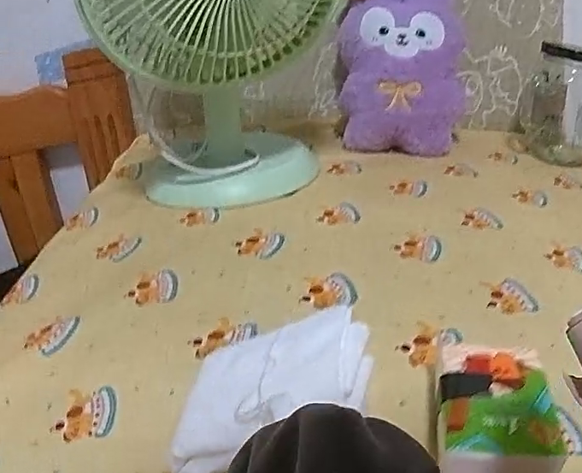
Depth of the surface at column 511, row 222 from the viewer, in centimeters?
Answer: The surface at column 511, row 222 sits about 41.0 centimeters away.
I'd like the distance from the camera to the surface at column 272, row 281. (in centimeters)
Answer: 34.5 centimeters or so.
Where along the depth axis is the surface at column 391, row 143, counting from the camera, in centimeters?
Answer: Its depth is about 56.4 centimeters.
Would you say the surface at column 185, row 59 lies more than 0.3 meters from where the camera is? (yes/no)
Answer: Yes.
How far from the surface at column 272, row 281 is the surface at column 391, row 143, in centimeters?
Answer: Roughly 28.3 centimeters in a straight line.
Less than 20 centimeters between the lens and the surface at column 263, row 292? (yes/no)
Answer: No.
